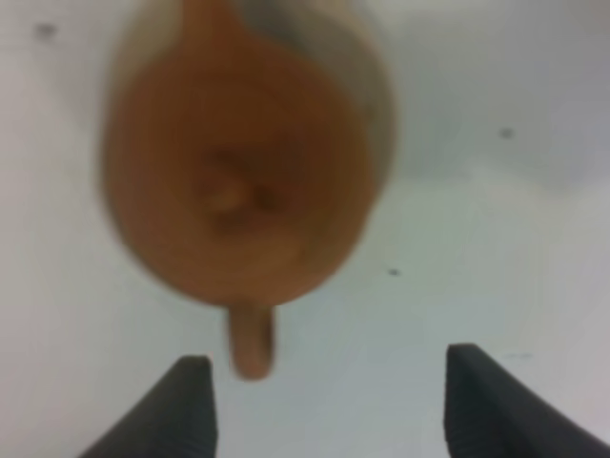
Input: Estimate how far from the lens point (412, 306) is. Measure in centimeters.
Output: Approximately 25 cm
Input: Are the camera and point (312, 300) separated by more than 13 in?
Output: No
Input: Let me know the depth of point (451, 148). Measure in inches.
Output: Approximately 9 in
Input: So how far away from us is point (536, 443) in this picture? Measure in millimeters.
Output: Approximately 80 mm
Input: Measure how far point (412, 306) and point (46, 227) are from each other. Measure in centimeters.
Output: Approximately 15 cm
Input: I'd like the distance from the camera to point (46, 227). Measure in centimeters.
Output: Approximately 24 cm
